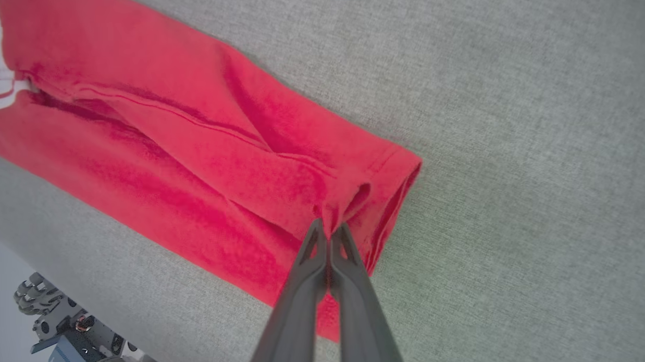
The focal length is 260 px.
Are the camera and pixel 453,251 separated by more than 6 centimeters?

yes

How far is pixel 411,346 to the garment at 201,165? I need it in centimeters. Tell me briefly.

The Euclidean distance from pixel 411,346 to the garment at 201,165 measures 16.4 centimeters.

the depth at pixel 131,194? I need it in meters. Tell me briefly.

Pixel 131,194 is at a depth of 0.172 meters.

